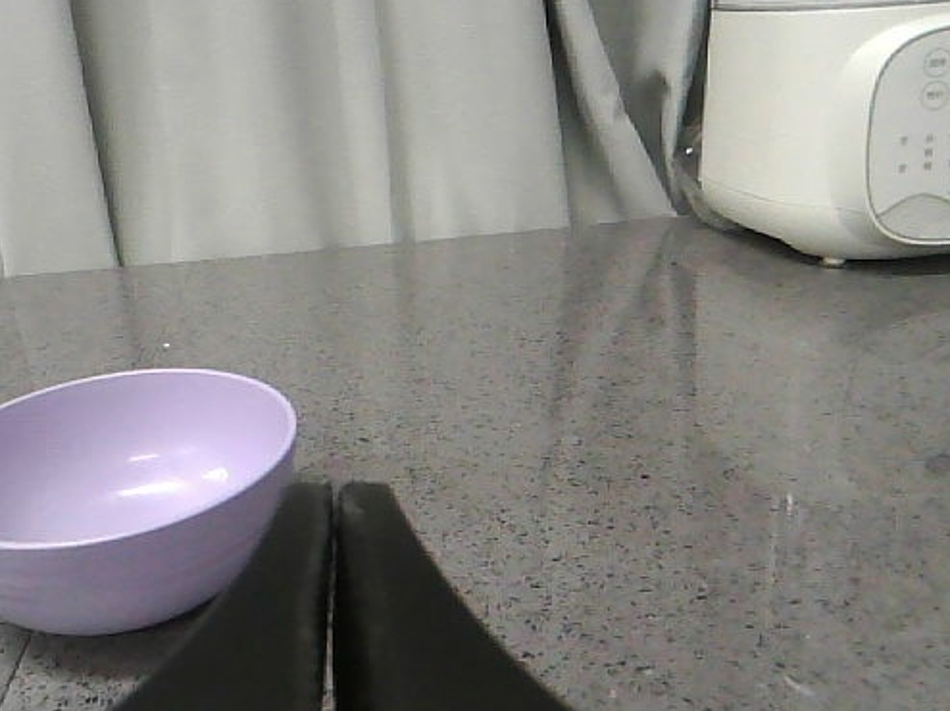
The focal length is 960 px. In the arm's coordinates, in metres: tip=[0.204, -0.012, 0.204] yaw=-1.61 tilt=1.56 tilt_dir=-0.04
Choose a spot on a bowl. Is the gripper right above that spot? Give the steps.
Bowl: pixel (108, 489)
Going straight down, the gripper lands: below the picture
Gap right in the picture ≈ -0.093 m
Gap up in the picture ≈ 0.236 m
Picture right, in the arm's axes = (cos(yaw), sin(yaw)) = (cos(-1.61), sin(-1.61)) = (-0.039, -0.999)
Picture up, in the arm's axes = (-sin(yaw), cos(yaw)) = (0.999, -0.039)
Move = gap right × picture right + gap up × picture up = -0.093 × (-0.039, -0.999) + 0.236 × (0.999, -0.039) = (0.239, 0.084) m
New position = tip + move = (0.204, -0.012) + (0.239, 0.084) = (0.443, 0.072) m
Length of the move = √(0.239² + 0.084²) = 0.253 m
Lined up (within 0.02 m)? 0.253 ≥ 0.02, so no
